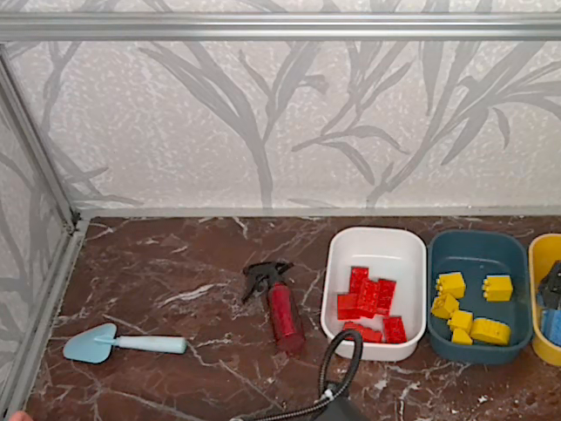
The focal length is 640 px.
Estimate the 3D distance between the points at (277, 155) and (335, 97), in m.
0.17
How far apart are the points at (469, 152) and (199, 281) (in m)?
0.54
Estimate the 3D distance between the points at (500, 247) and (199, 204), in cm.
58.7
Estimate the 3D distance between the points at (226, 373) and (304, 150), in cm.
42.6
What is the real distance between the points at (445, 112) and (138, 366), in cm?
66.7
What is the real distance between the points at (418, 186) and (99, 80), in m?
0.59
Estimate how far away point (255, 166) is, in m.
1.20
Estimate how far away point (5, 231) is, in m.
1.07
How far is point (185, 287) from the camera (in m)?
1.12
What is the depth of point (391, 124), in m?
1.12
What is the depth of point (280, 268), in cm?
112.0
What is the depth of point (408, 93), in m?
1.08
